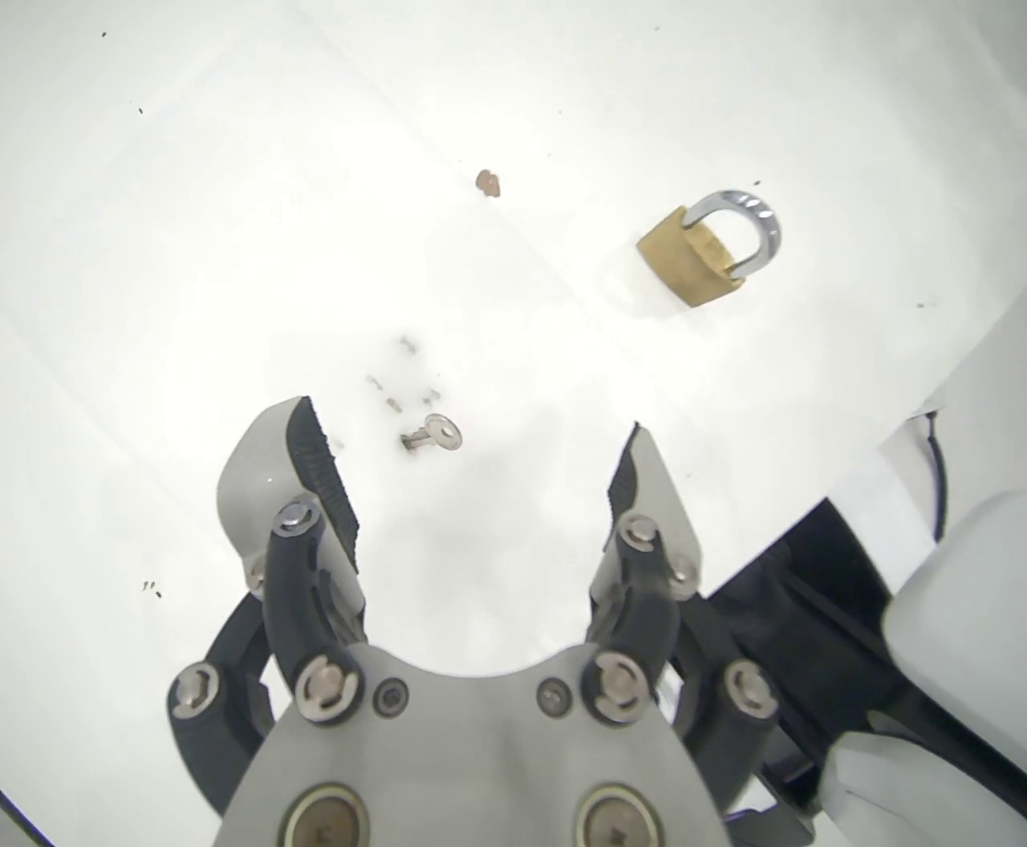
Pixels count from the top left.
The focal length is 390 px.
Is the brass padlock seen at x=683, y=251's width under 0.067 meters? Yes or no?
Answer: Yes.
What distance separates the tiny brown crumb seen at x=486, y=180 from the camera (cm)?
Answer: 18.4 centimeters.
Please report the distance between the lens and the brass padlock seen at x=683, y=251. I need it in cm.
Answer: 17.0 centimeters.
